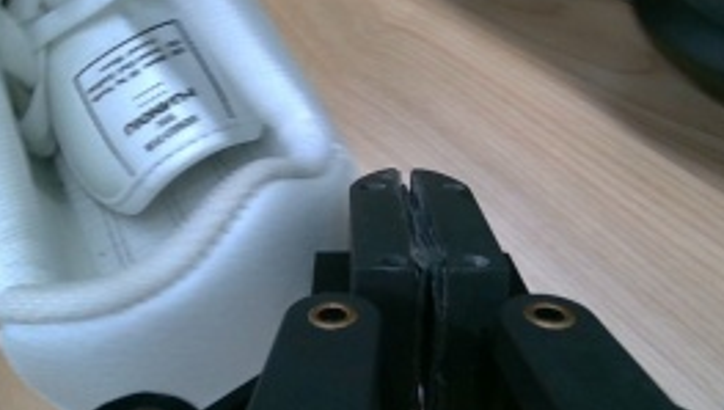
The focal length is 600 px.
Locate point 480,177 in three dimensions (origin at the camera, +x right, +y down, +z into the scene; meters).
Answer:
(0.037, -0.009, 0.190)

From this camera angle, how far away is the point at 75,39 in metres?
0.165

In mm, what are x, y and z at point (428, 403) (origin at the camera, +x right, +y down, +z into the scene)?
(9, 27, 84)

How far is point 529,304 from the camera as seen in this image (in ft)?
0.251

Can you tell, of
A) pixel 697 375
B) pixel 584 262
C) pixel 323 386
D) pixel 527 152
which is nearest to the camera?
pixel 323 386

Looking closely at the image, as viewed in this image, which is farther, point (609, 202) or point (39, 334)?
point (609, 202)

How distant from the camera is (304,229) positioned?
0.105 metres

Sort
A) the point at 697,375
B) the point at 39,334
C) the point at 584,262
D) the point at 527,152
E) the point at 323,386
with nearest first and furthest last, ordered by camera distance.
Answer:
the point at 323,386
the point at 39,334
the point at 697,375
the point at 584,262
the point at 527,152

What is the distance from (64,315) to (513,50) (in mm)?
172

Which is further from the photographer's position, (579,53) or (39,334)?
(579,53)

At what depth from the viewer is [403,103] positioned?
0.697ft

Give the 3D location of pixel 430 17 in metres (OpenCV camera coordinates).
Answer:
(0.027, -0.073, 0.230)

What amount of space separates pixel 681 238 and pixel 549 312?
0.366 feet

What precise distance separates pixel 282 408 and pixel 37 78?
5.71 inches

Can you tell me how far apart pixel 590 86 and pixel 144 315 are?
160mm

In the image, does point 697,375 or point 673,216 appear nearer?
point 697,375

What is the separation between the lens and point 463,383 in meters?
0.081

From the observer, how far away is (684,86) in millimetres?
189

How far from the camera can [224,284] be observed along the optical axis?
3.85 inches

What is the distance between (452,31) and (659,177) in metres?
0.092

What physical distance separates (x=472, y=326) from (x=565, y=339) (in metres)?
0.014

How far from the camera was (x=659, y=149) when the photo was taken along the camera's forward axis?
180mm

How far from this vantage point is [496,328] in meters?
0.075
